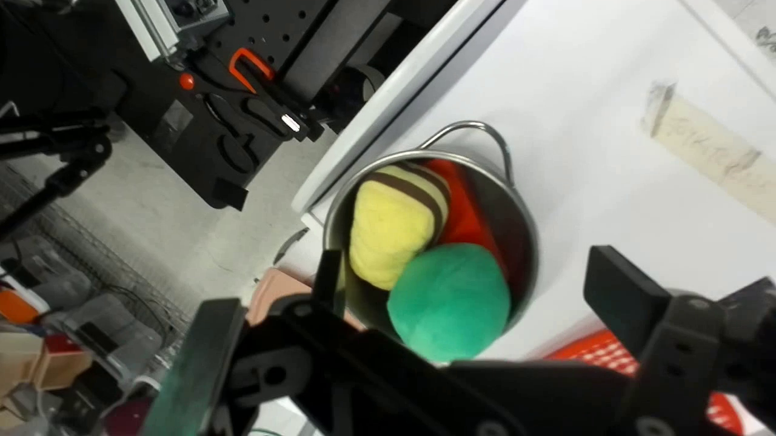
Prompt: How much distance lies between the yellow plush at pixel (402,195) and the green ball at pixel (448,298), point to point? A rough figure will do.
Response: 6 cm

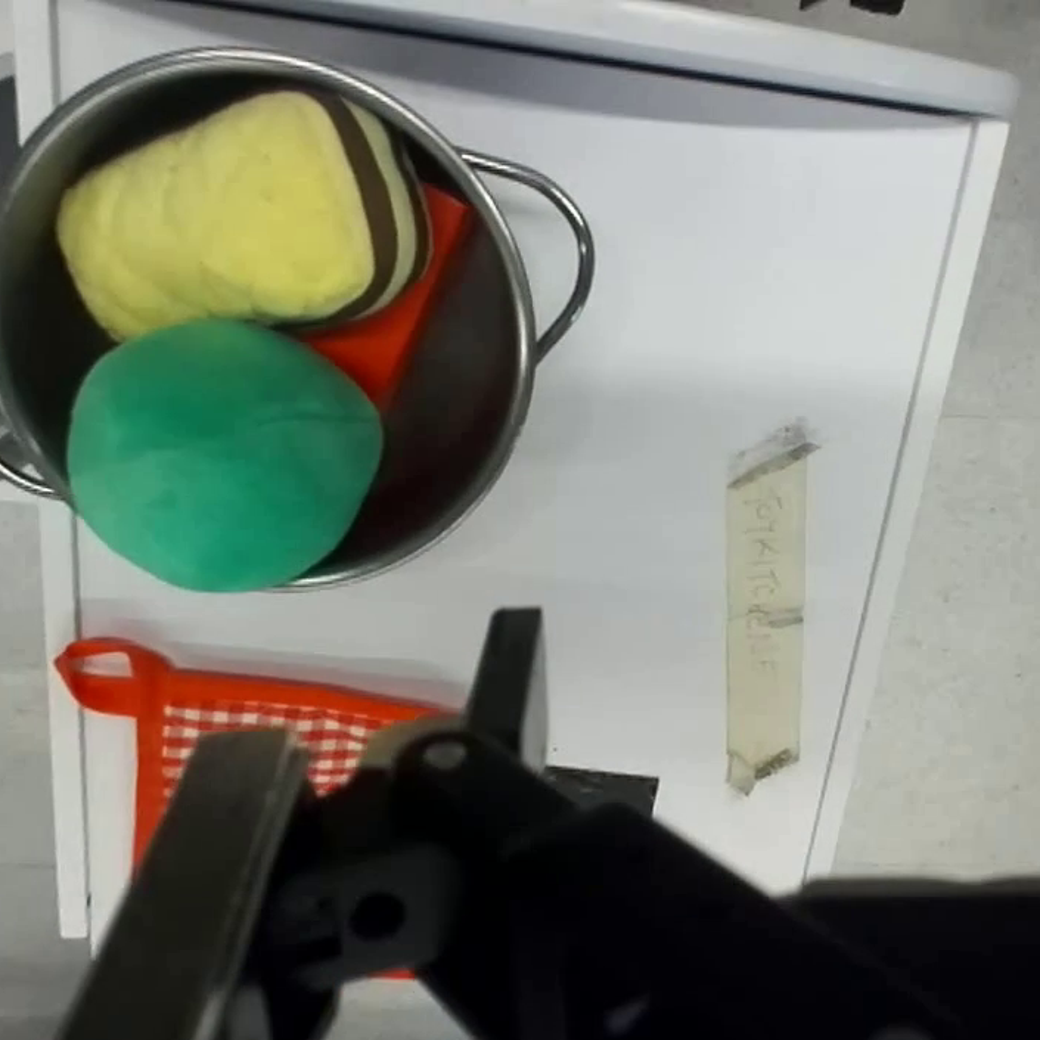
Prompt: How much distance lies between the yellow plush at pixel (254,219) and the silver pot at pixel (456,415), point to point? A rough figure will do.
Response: 7 cm

